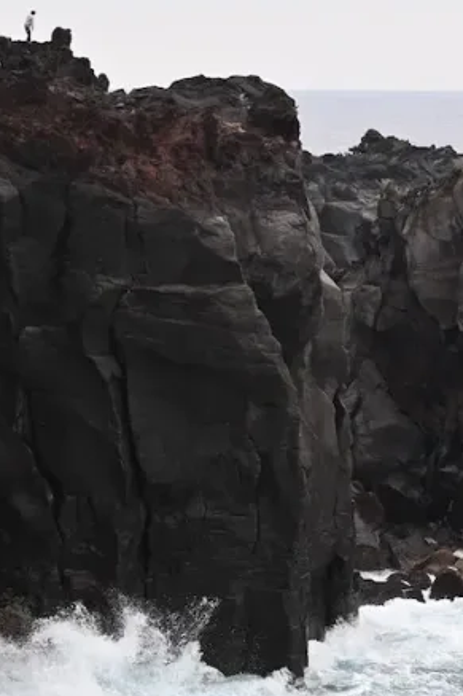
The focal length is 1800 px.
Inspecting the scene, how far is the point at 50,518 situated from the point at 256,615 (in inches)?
286

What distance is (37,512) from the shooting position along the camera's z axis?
56858mm

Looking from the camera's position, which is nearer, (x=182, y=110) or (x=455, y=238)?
(x=182, y=110)

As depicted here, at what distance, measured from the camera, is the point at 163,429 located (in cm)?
5683

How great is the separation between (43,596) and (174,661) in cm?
459

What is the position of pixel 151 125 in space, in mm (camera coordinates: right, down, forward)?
(-2561, -7173, 58754)

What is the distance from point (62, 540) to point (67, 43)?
22.8 m

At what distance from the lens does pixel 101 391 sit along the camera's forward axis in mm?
56700

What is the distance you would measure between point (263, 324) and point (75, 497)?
8096mm

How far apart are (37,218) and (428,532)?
92.4 feet

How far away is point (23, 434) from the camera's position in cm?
5715

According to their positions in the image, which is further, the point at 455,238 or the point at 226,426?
the point at 455,238

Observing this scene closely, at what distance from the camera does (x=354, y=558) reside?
64.9 m

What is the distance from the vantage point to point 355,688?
5649 centimetres

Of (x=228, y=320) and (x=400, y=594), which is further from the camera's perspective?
(x=400, y=594)

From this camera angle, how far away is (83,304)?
5650cm

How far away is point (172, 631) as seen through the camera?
57.0 metres

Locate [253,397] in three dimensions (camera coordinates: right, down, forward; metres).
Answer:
(0.70, 1.55, 56.54)

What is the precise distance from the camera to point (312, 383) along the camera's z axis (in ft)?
201

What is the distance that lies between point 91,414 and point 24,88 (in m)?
10.8

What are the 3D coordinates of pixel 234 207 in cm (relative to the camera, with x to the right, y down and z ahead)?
(11, -449, 5834)
